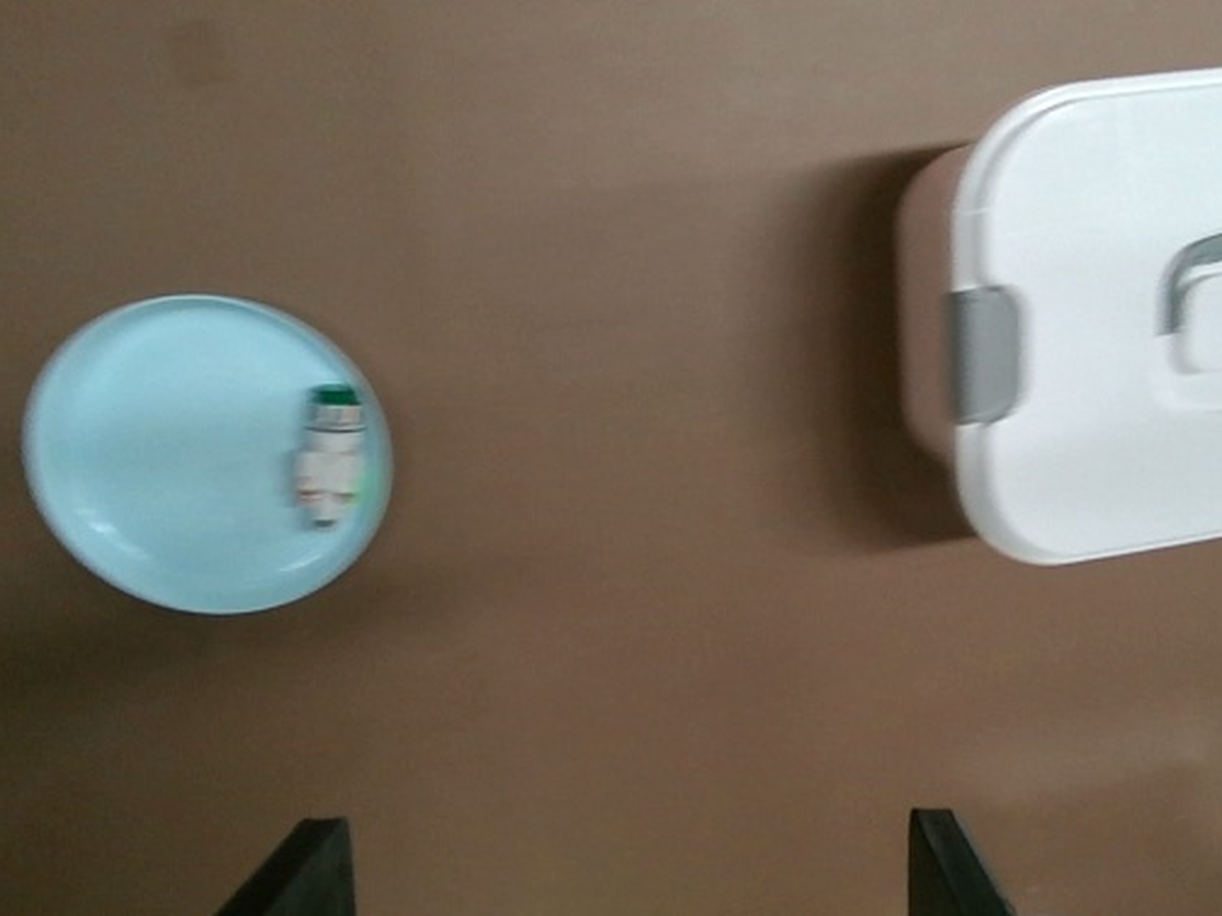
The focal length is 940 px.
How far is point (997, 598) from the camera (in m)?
0.666
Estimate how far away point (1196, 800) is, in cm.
75.3
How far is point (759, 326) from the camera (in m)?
0.581
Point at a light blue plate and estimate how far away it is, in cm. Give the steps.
Location: (166, 419)
Endpoints: (25, 455), (389, 455)
Apparent size = 389 - 25 = 364 px
Real size ≈ 19.1 cm
Depth = focal length · real size / apparent size = 940 · 19.1 / 364 = 49.3 cm
